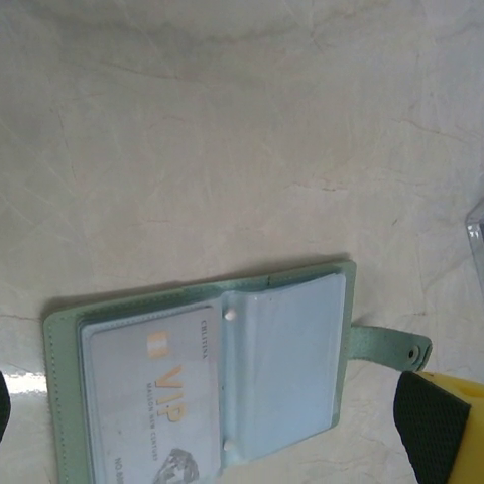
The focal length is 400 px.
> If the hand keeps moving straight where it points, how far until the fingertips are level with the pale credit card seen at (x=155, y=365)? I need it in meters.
That'd be 0.058 m.
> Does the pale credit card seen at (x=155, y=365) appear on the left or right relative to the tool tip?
For the pale credit card seen at (x=155, y=365), it's left.
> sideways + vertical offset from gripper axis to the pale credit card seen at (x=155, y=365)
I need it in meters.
In the gripper's frame, pointing the fingers straight at the pale credit card seen at (x=155, y=365) calls for a shift of 0.018 m to the left and 0.046 m down.
